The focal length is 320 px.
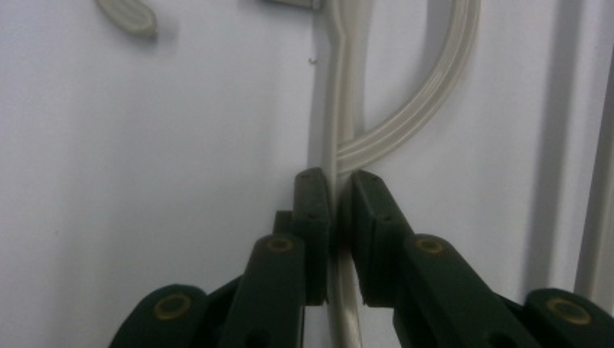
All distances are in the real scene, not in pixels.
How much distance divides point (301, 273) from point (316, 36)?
0.07m

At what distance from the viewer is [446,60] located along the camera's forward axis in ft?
0.31

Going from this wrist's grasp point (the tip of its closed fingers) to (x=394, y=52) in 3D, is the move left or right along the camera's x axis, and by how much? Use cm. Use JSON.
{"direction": "right", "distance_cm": 1.8}

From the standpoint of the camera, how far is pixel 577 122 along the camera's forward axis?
98 mm

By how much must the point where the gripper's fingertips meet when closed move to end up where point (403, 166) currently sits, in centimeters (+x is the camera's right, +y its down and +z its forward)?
(2.0, -0.9, -1.9)

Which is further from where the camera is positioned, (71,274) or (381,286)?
(71,274)

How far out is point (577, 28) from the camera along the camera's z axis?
124mm

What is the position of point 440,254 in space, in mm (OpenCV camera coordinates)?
(28, 17, 65)

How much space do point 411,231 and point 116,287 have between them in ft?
0.33

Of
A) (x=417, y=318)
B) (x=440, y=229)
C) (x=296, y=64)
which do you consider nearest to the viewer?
(x=417, y=318)

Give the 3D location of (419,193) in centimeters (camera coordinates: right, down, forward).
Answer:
(3.3, 0.6, 9.3)

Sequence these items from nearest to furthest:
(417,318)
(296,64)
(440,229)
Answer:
(417,318) < (440,229) < (296,64)

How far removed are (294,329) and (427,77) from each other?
8.0 cm

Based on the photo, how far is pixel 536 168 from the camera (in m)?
0.10

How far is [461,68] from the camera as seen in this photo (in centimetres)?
9.5

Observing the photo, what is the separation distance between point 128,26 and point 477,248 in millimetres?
137

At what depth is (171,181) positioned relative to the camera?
0.11 m

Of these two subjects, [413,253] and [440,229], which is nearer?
[413,253]

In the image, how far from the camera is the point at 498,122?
0.10 metres

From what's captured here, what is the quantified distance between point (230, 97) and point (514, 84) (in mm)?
94

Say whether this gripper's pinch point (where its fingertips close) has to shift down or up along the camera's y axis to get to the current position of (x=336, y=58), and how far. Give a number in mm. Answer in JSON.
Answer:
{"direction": "up", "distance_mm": 40}

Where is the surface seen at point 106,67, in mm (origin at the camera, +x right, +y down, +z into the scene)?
(-71, -38, 112)

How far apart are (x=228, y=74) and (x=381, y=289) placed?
0.288 ft

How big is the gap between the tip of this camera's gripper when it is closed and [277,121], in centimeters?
3.2

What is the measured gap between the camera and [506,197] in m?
0.10

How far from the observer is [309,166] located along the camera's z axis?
9.3 cm

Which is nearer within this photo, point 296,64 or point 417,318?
point 417,318
